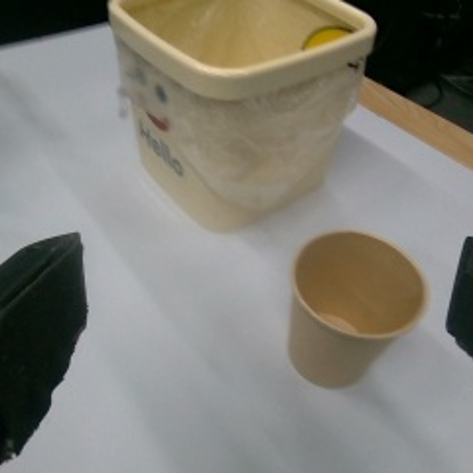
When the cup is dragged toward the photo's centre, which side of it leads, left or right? left
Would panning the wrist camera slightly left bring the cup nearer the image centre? no
